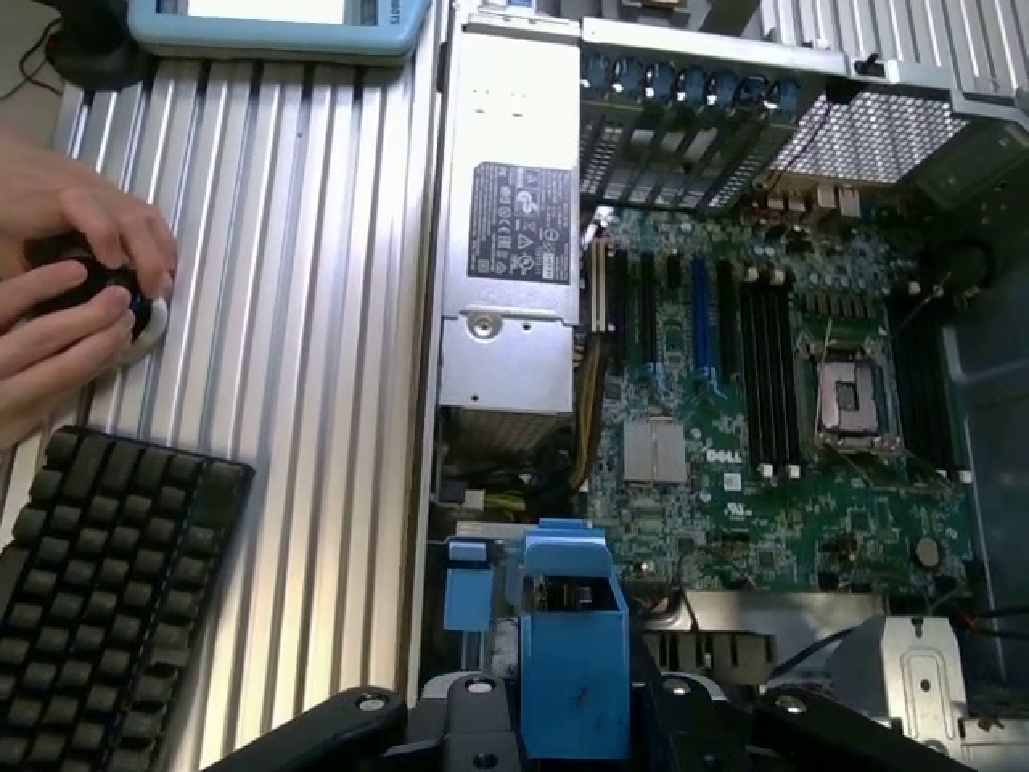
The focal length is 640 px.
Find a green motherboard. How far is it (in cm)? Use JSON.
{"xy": [848, 510], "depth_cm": 45.2}
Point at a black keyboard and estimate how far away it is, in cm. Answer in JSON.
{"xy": [113, 558], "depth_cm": 37.4}
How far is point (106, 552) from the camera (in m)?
0.38
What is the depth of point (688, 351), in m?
0.47
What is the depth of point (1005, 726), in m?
0.35
